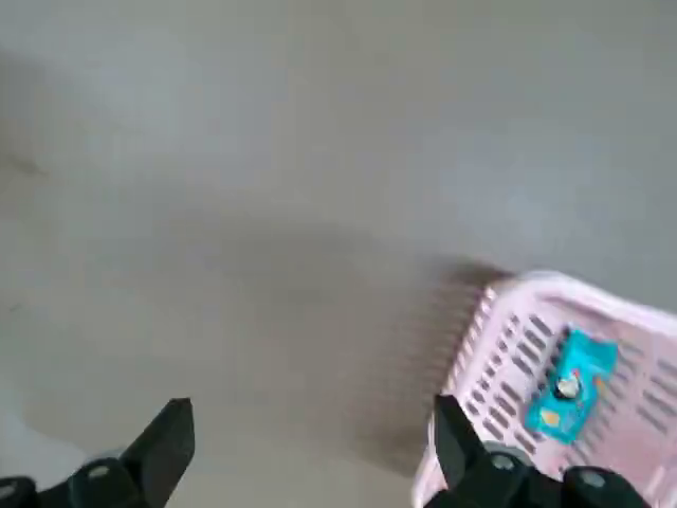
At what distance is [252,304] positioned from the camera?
545 millimetres

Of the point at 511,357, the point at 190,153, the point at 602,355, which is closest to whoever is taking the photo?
the point at 602,355

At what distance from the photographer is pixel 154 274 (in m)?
0.56

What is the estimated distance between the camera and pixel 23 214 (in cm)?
58.3

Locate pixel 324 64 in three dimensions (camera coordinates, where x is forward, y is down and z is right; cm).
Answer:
(50.0, -23.5, -1.9)

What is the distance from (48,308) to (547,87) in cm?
72.8

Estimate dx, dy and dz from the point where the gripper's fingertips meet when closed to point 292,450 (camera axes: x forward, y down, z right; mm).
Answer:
(402, 212, -57)

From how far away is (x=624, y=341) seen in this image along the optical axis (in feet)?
1.49

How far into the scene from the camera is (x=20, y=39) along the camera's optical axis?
21.86 inches

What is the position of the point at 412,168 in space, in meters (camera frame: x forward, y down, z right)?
(0.498, -0.106, 0.087)

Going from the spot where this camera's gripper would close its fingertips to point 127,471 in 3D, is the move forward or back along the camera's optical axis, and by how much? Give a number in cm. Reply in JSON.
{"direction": "back", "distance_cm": 5.4}

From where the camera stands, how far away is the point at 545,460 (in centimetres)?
50.9

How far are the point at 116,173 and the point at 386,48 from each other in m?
0.39

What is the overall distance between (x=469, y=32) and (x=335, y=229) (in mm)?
278

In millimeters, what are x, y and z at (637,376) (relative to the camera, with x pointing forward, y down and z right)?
(419, 124, 307)

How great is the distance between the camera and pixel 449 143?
48.8 cm

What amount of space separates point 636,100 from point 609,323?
25.3 cm

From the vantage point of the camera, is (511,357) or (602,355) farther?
(511,357)

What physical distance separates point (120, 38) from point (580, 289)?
0.61 meters

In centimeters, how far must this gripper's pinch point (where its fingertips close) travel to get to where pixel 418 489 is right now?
28.9

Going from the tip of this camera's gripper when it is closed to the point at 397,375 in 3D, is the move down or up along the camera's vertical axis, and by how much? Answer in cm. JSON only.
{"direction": "down", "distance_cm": 9.9}

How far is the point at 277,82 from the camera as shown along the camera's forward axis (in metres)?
0.51

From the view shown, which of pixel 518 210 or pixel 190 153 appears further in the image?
pixel 190 153

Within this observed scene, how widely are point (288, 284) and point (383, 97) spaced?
26.1cm

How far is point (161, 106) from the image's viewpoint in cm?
53.6

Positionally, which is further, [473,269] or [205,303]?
[205,303]

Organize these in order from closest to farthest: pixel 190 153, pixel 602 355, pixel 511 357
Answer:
pixel 602 355 < pixel 511 357 < pixel 190 153
